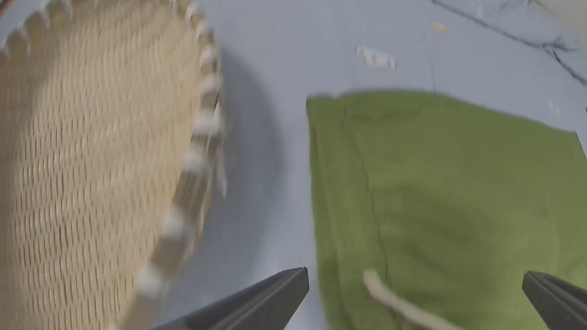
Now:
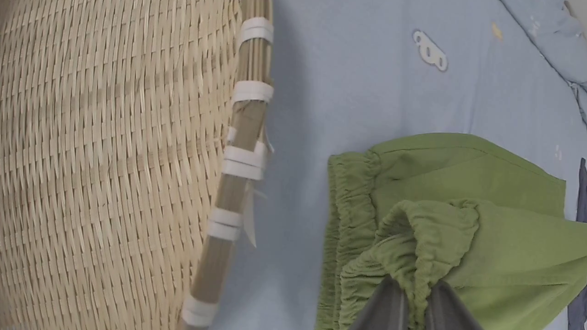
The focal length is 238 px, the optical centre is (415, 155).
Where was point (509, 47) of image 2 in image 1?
[457, 34]
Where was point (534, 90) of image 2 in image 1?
[499, 61]
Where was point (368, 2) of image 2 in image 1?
[308, 40]
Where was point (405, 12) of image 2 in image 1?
[342, 37]
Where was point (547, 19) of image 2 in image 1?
[488, 0]
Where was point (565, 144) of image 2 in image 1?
[559, 99]
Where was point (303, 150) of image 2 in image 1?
[279, 154]
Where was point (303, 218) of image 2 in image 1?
[289, 207]
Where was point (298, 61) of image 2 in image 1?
[262, 94]
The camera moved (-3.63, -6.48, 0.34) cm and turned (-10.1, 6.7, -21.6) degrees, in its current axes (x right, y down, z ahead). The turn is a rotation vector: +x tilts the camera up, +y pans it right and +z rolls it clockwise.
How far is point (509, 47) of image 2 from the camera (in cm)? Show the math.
Same point in image 1: (457, 34)
Lens distortion: too large to triangulate
Depth by eye ≈ 34.8 cm
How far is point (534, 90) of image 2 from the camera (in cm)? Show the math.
Same point in image 1: (499, 61)
Lens distortion: too large to triangulate
Depth by eye ≈ 38.8 cm
